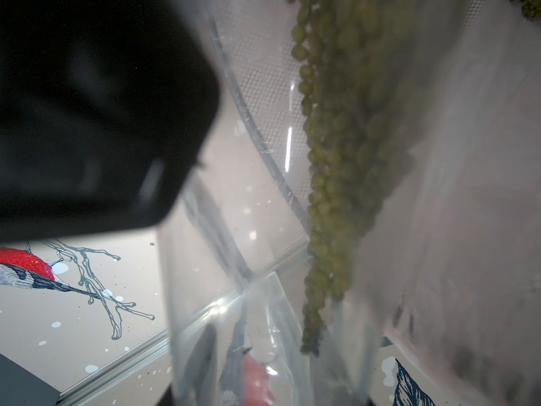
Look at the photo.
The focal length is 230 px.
Question: How far from the spot at <132, 300> is the spot at <229, 359>, in mm? Roughly is fine. Leave out the unit.
Answer: 354

Question: How far from the camera would you say the spot at <213, 321> is, in mm? Roughly is fine. Leave out the unit.
Answer: 260

Question: What depth would a depth sensor at the camera report for the spot at <132, 300>, in mm? Roughly is fine. Leave out the unit.
Answer: 547

Question: Estimate how far from the lens the spot at <229, 359> is. In mm, please. Roughly is fine. Leave out the unit.
Answer: 331

